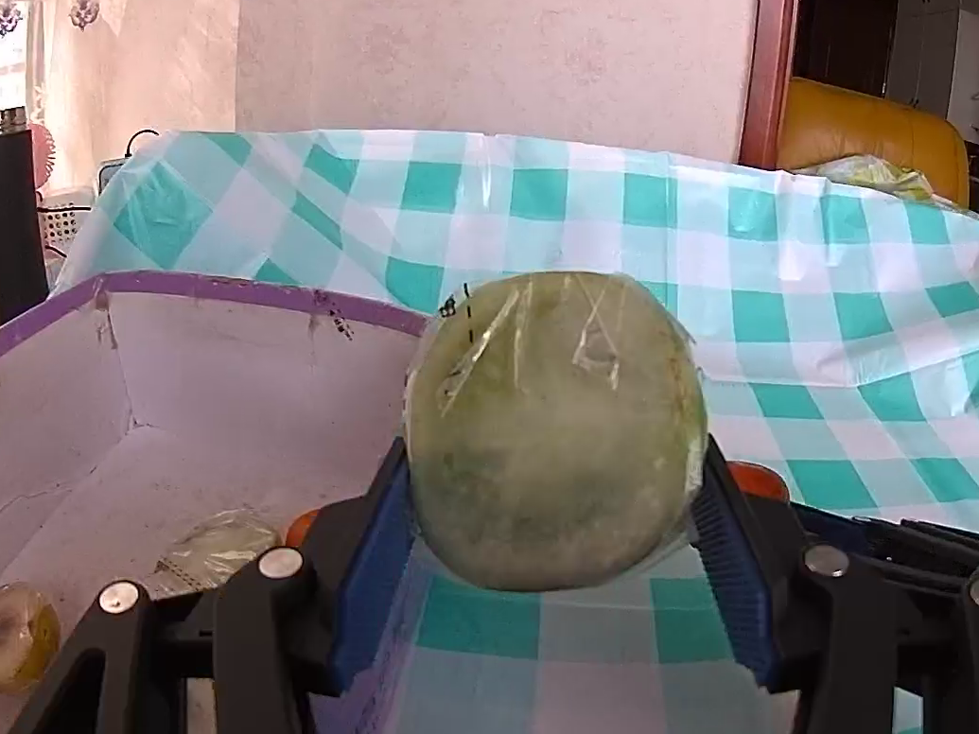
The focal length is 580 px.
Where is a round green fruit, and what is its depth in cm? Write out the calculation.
Pixel: (555, 431)
Endpoints: (540, 271), (569, 589)
Size in the image = √((569 − 540)² + (589 − 271)²) = 319 px
Real size ≈ 5.9 cm
Depth = focal length × real size ÷ size in the image = 580 × 5.9 ÷ 319 = 10.7 cm
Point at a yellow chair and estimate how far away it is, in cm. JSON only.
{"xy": [872, 143], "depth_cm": 140.2}
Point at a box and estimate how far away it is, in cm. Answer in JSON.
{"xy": [229, 384], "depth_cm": 31.9}
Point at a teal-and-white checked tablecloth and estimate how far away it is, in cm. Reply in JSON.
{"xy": [891, 327], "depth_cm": 52.1}
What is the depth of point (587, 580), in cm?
9.4
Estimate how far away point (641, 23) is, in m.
0.872
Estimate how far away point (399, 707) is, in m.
0.200
